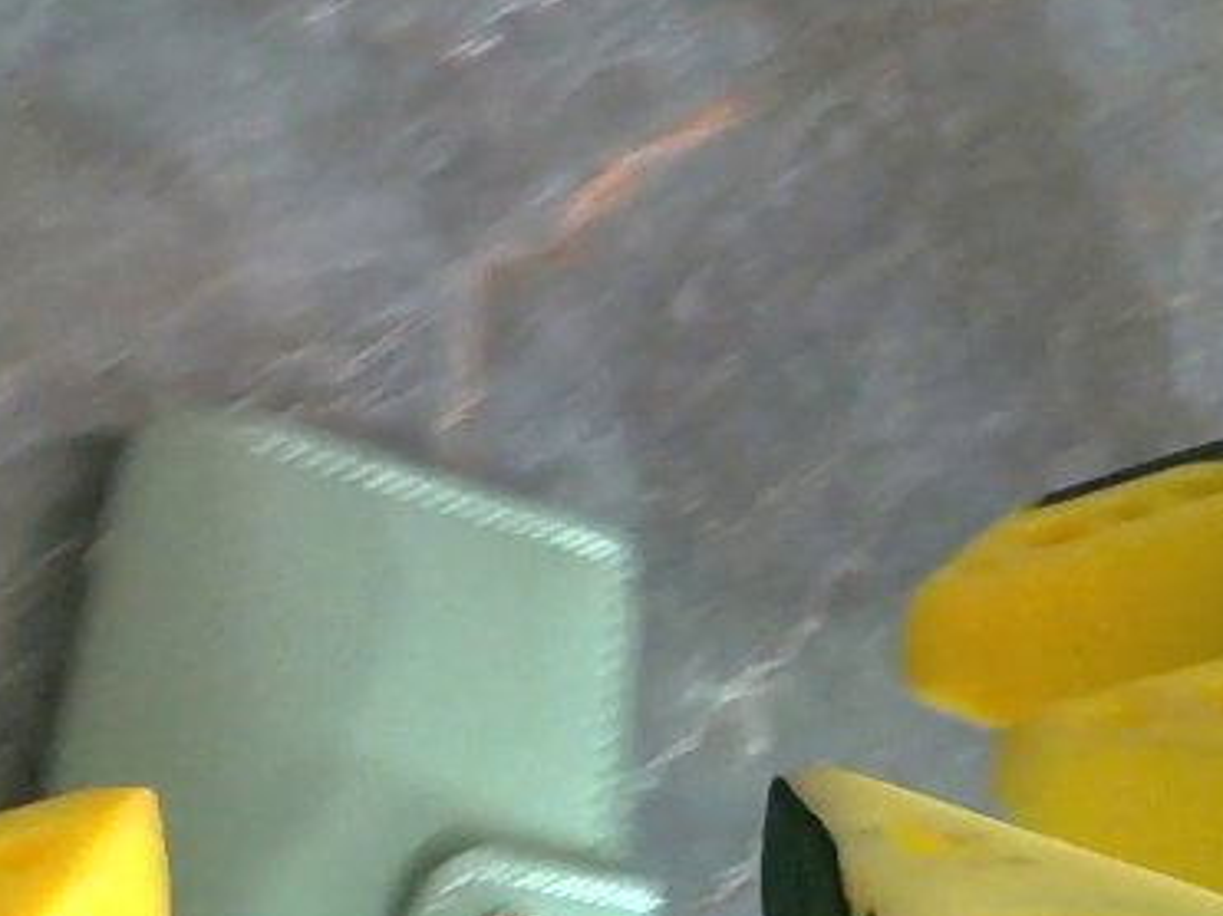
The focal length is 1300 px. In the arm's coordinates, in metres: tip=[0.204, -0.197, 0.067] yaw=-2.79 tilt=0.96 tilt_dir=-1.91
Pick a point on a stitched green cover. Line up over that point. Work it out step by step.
Stitched green cover: at (354, 657)
Going straight down, the gripper lands at: (165, 800)
Error right in the picture ≈ 0.021 m
Error up in the picture ≈ 0.014 m
Picture right, in the arm's axes = (cos(yaw), sin(yaw)) = (cos(-2.79), sin(-2.79)) = (-0.939, -0.344)
Picture up, in the arm's axes = (-sin(yaw), cos(yaw)) = (0.344, -0.939)
Move = error right · picture right + error up · picture up = 0.021 · (-0.939, -0.344) + 0.014 · (0.344, -0.939) = (-0.015, -0.020) m
Goal = tip + move = (0.204, -0.197) + (-0.015, -0.020) = (0.189, -0.217) m
Distance to move = √((-0.015)² + (-0.020)²) = 0.025 m
Lined up before moving (within 0.02 m)? 0.025 ≥ 0.02, so no
